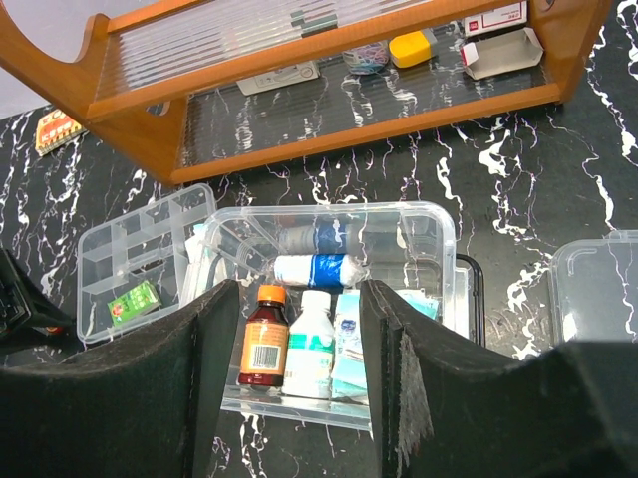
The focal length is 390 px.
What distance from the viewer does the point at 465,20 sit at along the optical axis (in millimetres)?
463

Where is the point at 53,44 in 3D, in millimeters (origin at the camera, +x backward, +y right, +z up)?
(-613, -421, 314)

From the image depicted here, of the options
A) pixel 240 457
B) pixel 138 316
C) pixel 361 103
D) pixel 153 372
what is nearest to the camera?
pixel 153 372

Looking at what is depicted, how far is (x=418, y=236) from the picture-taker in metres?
0.340

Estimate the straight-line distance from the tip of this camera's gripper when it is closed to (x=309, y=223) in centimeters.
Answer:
19.8

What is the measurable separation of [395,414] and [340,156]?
0.416m

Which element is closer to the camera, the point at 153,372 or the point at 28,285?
the point at 153,372

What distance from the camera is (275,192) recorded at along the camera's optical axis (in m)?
0.489

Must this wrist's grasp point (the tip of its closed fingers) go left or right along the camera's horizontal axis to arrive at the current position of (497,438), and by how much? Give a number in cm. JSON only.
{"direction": "right", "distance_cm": 3.1}

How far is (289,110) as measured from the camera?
529 mm

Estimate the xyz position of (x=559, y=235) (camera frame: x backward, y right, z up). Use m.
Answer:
(-0.374, 0.231, 0.007)

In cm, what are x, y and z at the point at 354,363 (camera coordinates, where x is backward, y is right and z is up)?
(-35.2, 3.1, -10.9)

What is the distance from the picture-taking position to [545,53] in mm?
419

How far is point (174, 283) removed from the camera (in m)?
0.487

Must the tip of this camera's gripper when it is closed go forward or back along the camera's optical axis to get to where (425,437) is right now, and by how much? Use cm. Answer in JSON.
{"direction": "back", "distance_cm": 8.2}

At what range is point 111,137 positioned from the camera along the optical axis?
0.425m

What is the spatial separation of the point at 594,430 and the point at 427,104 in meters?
0.483

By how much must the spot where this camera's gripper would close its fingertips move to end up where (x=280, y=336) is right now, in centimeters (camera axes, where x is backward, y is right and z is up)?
(-23.6, -3.0, -7.5)

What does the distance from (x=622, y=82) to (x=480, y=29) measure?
0.161 m

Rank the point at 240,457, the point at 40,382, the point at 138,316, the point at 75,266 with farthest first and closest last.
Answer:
the point at 75,266 > the point at 138,316 > the point at 240,457 > the point at 40,382

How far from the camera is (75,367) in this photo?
0.063 m

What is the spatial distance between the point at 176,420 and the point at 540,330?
357 millimetres

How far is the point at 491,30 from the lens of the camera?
0.457m

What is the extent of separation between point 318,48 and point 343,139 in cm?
13.5

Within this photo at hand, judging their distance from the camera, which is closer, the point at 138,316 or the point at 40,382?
the point at 40,382

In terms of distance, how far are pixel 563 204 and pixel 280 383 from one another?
0.327 metres
